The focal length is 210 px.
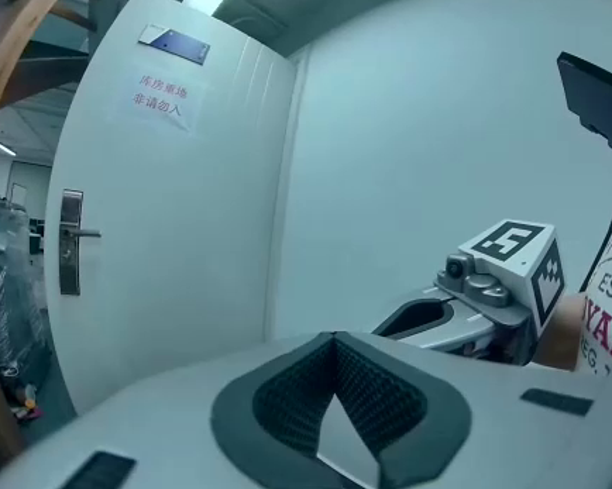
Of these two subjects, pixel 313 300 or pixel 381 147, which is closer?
pixel 381 147

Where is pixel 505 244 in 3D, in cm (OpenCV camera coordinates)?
(19.0, 0.3, 15.3)

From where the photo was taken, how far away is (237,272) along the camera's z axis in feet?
3.05

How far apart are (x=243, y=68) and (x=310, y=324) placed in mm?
1194

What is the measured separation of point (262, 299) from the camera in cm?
102.4

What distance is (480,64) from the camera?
398mm

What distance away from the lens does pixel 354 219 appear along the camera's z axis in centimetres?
72.5

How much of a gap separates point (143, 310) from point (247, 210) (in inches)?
22.81

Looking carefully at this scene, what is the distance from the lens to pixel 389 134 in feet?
2.06

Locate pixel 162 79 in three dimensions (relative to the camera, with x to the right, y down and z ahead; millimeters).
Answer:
(-570, -617, 614)

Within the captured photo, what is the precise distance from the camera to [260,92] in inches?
34.53

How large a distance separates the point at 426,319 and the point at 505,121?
624 millimetres

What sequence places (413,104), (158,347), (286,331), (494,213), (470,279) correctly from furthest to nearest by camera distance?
(286,331) → (158,347) → (413,104) → (494,213) → (470,279)

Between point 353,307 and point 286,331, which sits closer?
point 353,307

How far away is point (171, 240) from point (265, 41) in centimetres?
154.5

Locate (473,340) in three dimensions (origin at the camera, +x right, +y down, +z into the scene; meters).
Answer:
(0.124, 0.076, 0.126)

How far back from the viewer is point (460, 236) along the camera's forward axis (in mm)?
493

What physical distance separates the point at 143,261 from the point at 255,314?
1.786 feet

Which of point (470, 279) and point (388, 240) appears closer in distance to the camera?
point (470, 279)

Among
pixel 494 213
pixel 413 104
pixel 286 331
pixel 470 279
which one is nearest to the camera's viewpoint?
pixel 470 279

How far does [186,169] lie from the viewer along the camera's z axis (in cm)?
74.7

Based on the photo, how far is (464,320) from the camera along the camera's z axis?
13.9 centimetres

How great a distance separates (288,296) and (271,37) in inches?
68.62
